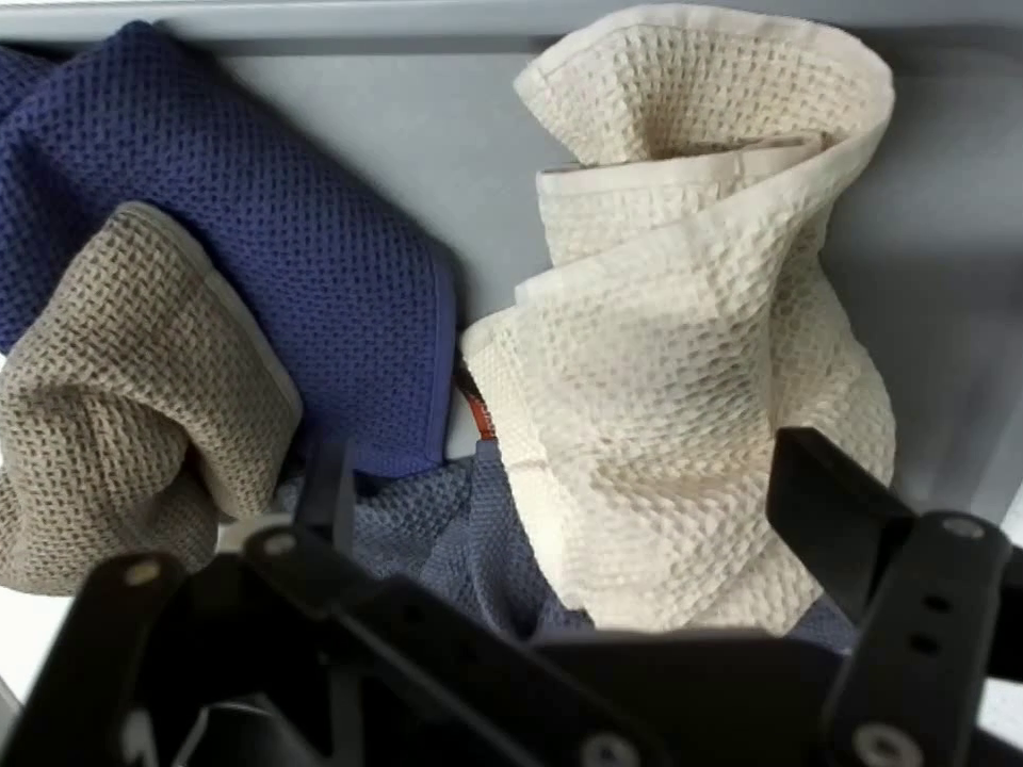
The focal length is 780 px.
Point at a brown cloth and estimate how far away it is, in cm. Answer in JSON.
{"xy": [120, 404], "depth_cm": 28.2}
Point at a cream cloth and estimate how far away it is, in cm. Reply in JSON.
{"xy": [676, 394], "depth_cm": 21.7}
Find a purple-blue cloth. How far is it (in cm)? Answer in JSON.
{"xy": [239, 244], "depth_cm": 27.7}
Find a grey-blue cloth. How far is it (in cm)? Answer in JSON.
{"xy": [413, 522], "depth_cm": 34.2}
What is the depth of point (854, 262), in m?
0.260
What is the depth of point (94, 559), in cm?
30.2
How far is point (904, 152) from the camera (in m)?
0.237
